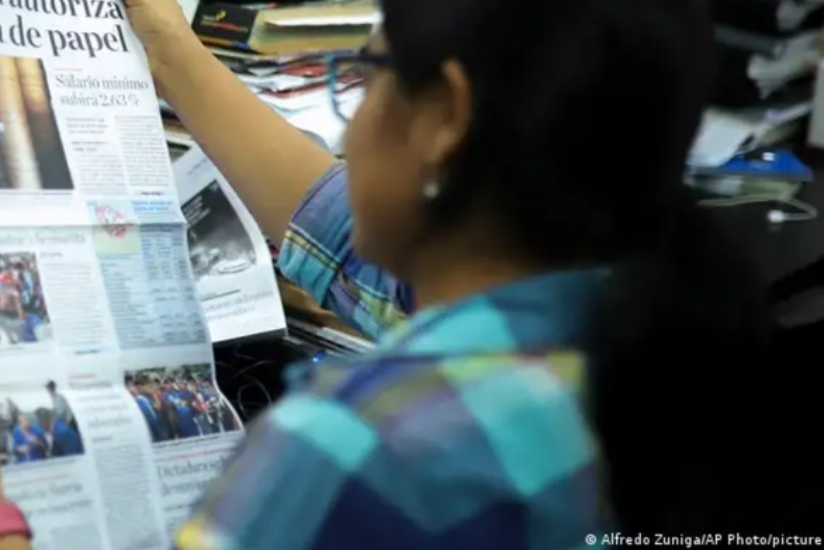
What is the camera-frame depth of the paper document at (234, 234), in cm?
132.0
